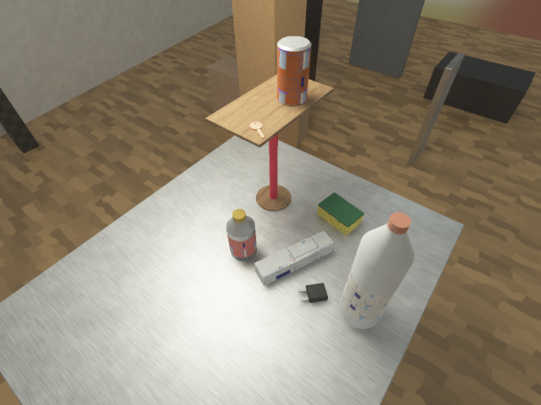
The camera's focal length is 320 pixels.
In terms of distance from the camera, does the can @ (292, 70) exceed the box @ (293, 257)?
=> no
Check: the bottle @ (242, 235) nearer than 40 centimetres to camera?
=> no
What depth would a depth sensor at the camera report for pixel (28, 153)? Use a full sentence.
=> The photo places pixel (28, 153) at a depth of 235.8 centimetres.
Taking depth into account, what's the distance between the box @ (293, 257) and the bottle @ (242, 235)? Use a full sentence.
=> The actual distance between the box @ (293, 257) and the bottle @ (242, 235) is close to 13.4 centimetres.
